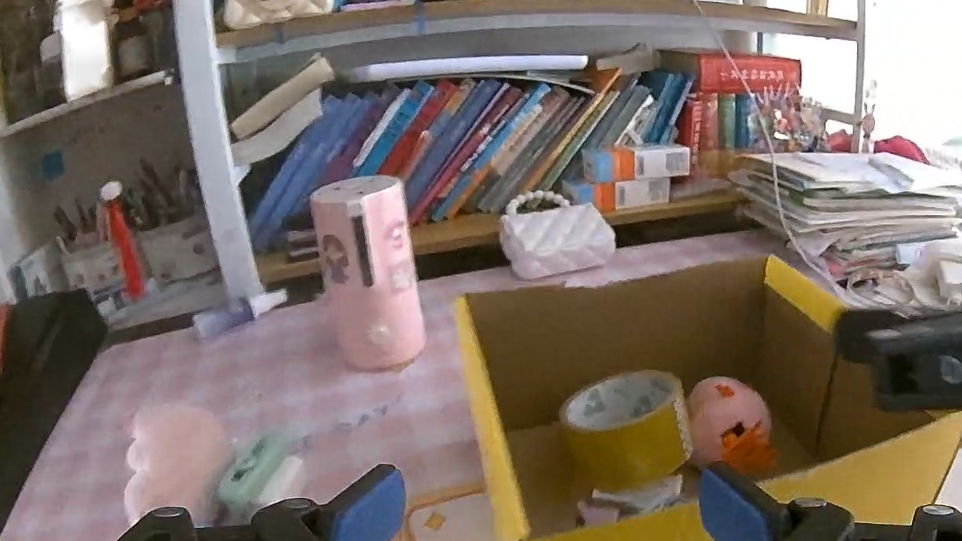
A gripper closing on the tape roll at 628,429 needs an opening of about 8 centimetres.
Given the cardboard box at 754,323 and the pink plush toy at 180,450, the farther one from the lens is the cardboard box.
